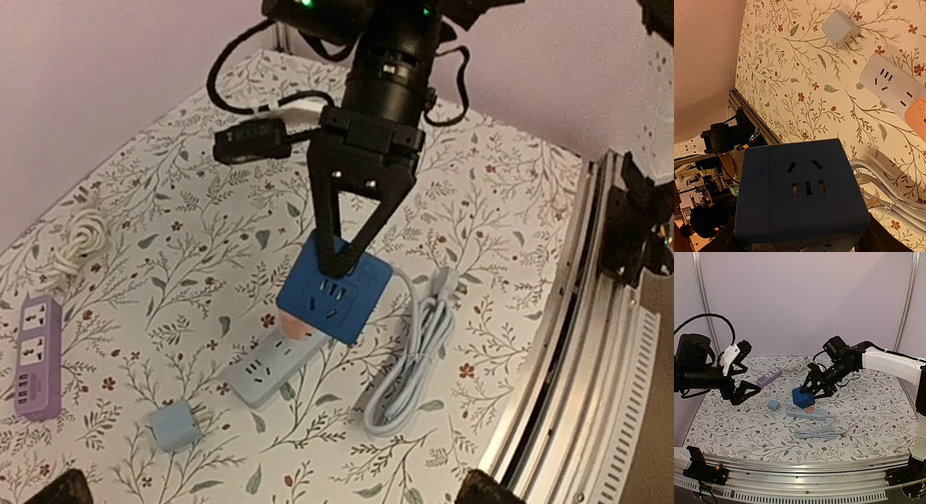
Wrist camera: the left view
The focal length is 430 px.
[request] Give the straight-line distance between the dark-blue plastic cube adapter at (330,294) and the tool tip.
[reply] About 18.5 cm straight-line.
